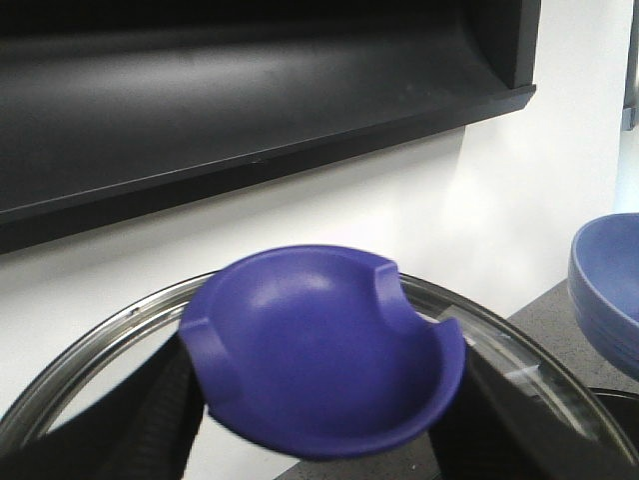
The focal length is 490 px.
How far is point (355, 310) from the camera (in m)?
0.121
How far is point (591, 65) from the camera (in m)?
0.672
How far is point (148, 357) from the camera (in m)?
0.095
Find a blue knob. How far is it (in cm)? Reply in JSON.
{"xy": [325, 350], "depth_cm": 11.4}
